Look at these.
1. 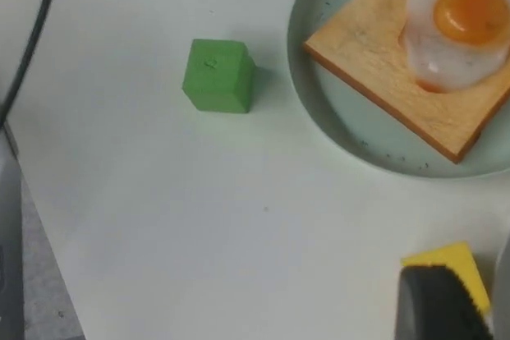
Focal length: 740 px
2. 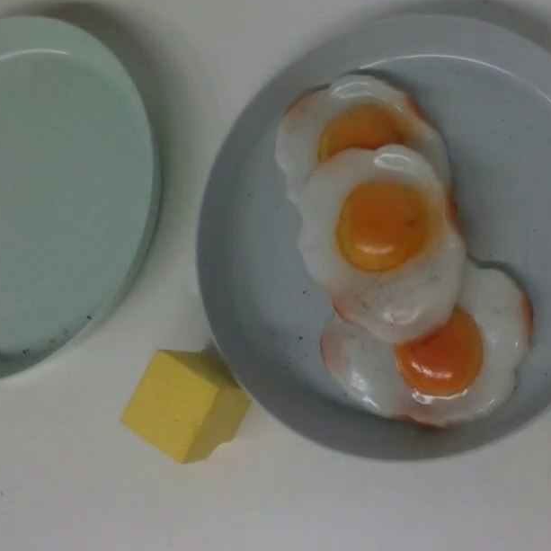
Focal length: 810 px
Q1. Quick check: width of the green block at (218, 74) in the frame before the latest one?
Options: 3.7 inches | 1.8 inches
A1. 1.8 inches

